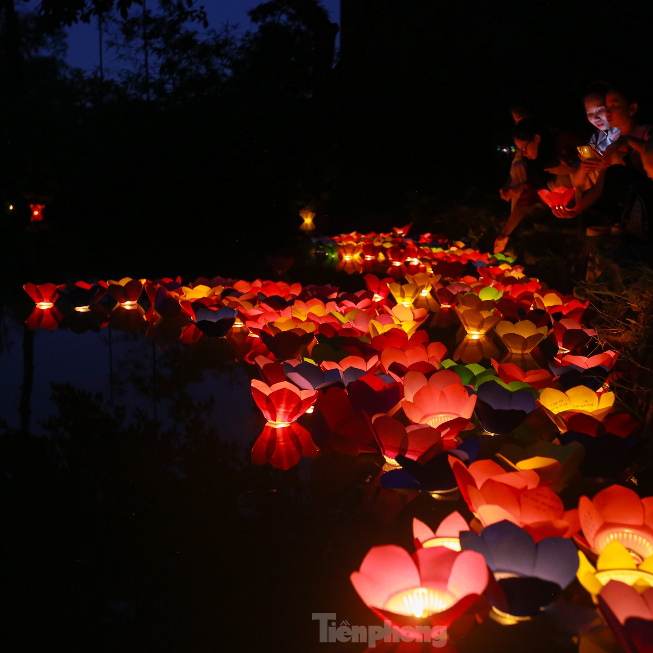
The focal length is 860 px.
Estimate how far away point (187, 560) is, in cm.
115.2
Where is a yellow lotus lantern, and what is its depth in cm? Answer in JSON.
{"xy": [624, 570], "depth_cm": 102.2}
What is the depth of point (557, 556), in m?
1.003
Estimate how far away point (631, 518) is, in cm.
110.4
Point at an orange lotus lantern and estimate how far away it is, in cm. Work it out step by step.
Location: (421, 587)
Opposite edges: (353, 586), (487, 586)
Size in pixels = 487 - 353 = 134 px
Actual size ≈ 15.1 cm
Depth = focal length · actual size / size in pixels = 860 · 15.1 / 134 = 96.9 cm
